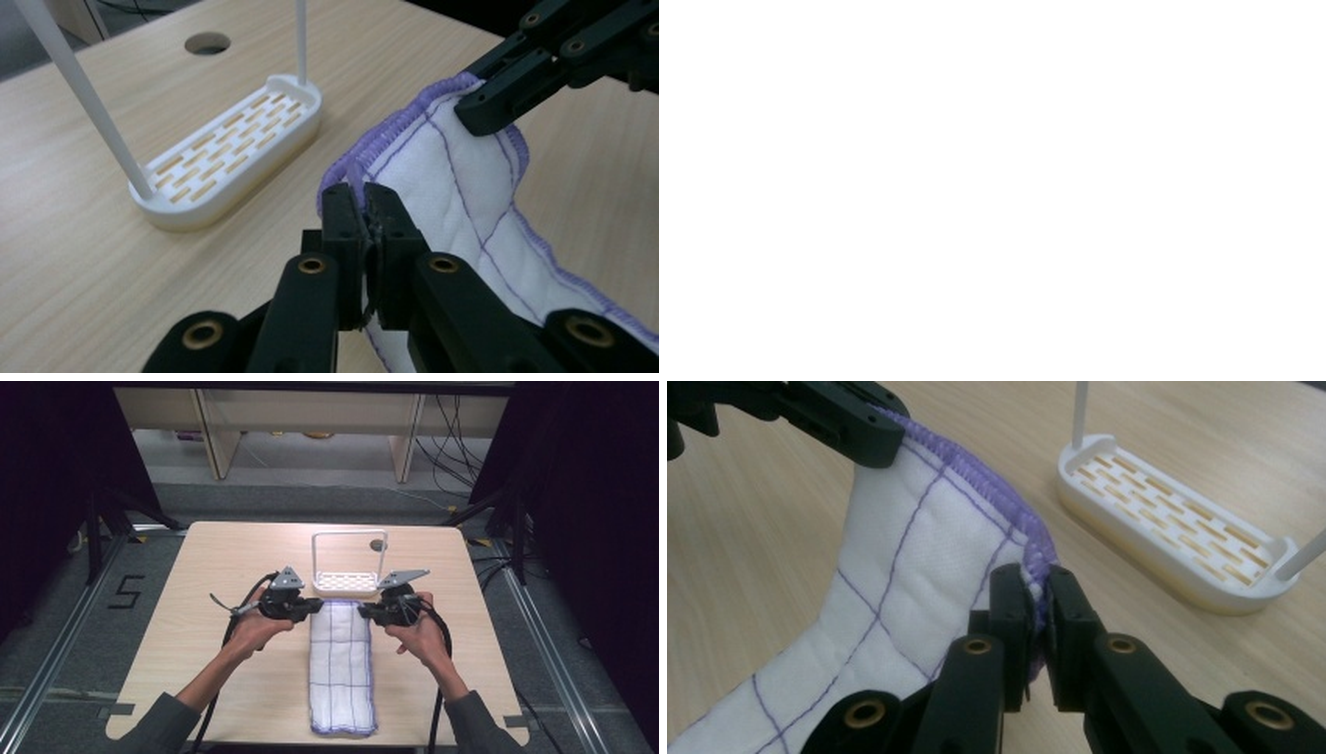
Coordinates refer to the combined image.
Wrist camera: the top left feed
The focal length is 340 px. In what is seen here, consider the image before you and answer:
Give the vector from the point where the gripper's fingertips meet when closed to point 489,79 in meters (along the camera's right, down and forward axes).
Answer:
(0.059, -0.053, 0.031)

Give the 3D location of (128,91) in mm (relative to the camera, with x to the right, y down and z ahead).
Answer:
(-188, -89, 312)

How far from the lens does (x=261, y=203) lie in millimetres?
244

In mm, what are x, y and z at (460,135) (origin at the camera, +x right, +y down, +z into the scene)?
(60, -23, 154)

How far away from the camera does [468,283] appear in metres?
0.062

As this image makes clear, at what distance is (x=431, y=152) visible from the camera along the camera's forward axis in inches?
5.49

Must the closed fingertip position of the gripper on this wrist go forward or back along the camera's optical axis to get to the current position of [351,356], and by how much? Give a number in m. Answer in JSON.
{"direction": "forward", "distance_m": 0.072}

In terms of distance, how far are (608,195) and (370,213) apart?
10.85 inches

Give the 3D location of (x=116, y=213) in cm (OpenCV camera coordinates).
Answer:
(-14.7, 1.9, 23.2)

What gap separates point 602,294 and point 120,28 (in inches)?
74.56

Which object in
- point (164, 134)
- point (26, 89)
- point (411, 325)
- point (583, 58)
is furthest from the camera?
point (26, 89)

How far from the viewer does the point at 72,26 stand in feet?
4.655

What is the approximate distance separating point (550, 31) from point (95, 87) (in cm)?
35.8

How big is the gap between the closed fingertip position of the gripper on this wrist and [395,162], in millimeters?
24

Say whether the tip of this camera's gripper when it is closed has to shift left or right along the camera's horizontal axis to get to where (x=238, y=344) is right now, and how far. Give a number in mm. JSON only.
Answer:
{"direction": "left", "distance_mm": 25}

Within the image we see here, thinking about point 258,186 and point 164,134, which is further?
point 164,134

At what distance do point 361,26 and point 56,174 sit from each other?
0.345m

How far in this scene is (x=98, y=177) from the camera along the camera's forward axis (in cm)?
24.9

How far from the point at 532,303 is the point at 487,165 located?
0.095m

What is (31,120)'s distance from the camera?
0.281 meters

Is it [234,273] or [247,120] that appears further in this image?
[247,120]

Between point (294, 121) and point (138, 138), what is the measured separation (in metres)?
0.130

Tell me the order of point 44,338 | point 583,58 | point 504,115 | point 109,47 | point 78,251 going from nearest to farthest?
point 583,58
point 504,115
point 44,338
point 78,251
point 109,47

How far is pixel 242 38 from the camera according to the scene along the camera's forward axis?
1.251ft

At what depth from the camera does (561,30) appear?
0.487 feet

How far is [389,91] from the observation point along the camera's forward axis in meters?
0.335
